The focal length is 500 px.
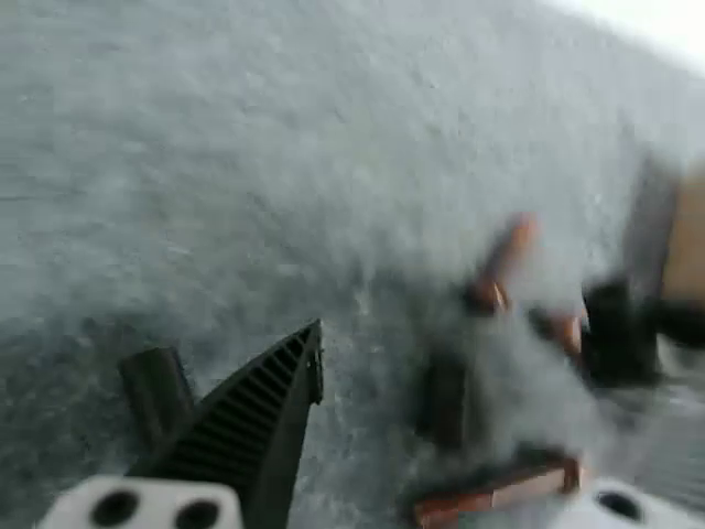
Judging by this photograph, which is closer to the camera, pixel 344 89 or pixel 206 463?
pixel 206 463

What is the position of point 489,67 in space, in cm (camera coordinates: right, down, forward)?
(9.6, -14.0, 35.1)

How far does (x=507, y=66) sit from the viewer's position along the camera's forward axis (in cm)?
36.1

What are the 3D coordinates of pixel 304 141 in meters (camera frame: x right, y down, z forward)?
(-0.024, -0.062, 0.247)

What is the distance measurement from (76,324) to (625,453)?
23.7 centimetres

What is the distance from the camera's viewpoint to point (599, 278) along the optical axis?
285mm

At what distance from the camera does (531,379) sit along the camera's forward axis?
23.1 cm

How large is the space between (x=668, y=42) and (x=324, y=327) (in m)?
0.432

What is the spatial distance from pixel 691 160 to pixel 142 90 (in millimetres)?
412

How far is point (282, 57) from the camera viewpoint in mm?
269

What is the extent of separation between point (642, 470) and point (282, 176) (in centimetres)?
21.5

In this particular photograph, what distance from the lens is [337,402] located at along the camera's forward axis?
0.189 meters

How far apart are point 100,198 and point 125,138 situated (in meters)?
0.032

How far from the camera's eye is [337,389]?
0.192 metres

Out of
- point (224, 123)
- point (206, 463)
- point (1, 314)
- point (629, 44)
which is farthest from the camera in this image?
point (629, 44)

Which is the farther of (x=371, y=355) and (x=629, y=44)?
(x=629, y=44)

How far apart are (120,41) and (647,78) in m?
0.440

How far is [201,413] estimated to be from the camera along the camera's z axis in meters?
0.096

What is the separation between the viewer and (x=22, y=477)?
14.1 centimetres

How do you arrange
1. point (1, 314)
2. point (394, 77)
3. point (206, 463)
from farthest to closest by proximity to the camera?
point (394, 77)
point (1, 314)
point (206, 463)

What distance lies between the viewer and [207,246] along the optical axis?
199 mm

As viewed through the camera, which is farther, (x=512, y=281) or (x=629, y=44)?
(x=629, y=44)

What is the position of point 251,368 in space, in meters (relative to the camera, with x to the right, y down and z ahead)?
(-0.023, 0.023, 0.110)
